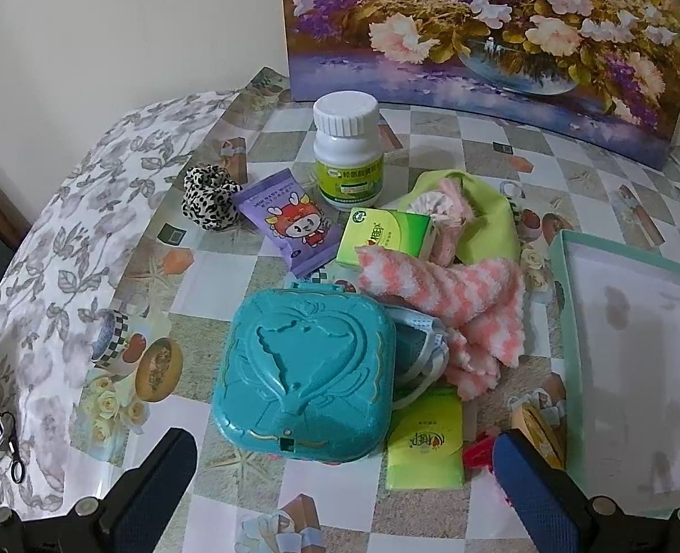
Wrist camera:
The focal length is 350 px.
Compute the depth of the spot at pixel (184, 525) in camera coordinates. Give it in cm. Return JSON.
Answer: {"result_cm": 17.9}
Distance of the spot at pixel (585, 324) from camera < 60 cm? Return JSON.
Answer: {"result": true}
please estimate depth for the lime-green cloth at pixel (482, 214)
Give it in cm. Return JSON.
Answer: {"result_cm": 29.0}
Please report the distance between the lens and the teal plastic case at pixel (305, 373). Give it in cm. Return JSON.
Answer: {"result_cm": 14.8}
